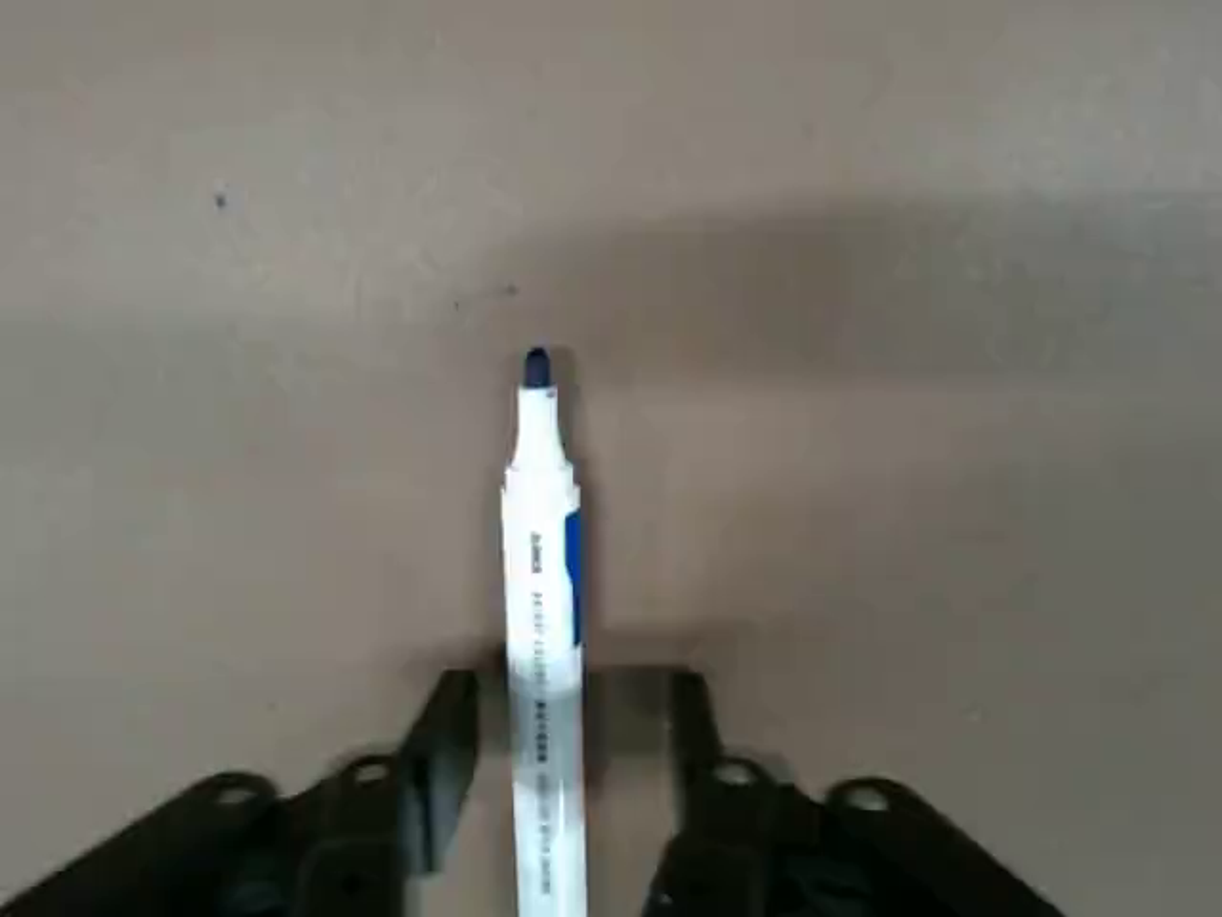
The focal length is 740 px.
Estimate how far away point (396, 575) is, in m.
0.155
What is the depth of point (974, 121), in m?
0.129
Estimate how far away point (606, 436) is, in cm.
14.6
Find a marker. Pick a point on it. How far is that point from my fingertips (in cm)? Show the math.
Where the fingertips would meet: pixel (575, 709), depth ≈ 15.6 cm
Marker: pixel (541, 497), depth ≈ 13.2 cm
Ahead = object depth − fingertip depth = 13.2 − 15.6 = -2.4 cm
Right of the fingertips ≈ -0.5 cm
Down from the fingertips ≈ -4.6 cm
Straight-line distance = √(ahead² + right² + down²) = √((-2.4)² + (-0.5)² + (-4.6)²) = 5.2 cm
